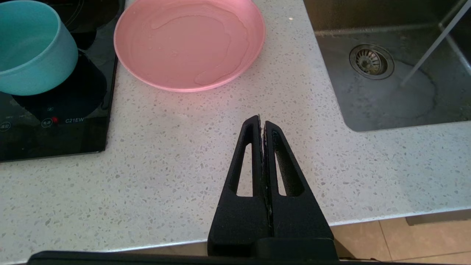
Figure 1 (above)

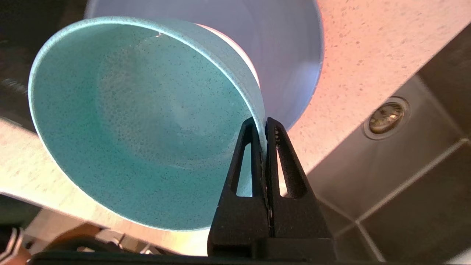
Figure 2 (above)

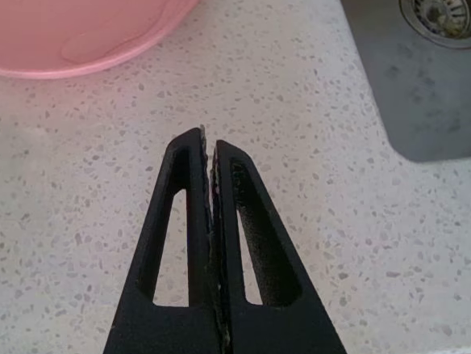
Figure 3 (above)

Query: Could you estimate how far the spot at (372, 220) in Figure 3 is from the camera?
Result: The depth is 30.0 centimeters.
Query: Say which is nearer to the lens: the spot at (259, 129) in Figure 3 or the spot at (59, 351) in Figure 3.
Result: Pretty sure it's the spot at (59, 351) in Figure 3.
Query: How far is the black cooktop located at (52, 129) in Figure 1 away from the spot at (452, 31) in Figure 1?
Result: I get 94.1 centimeters.
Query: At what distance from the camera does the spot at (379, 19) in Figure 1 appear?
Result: Roughly 65.3 centimeters.
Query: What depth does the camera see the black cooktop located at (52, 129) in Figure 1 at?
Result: That's 28.6 centimeters.
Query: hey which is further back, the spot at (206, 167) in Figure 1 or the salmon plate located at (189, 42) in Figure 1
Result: I'd go with the salmon plate located at (189, 42) in Figure 1.
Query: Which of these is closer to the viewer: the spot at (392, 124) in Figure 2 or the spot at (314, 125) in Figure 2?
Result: The spot at (314, 125) in Figure 2 is closest.
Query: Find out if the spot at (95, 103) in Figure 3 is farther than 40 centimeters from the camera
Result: no
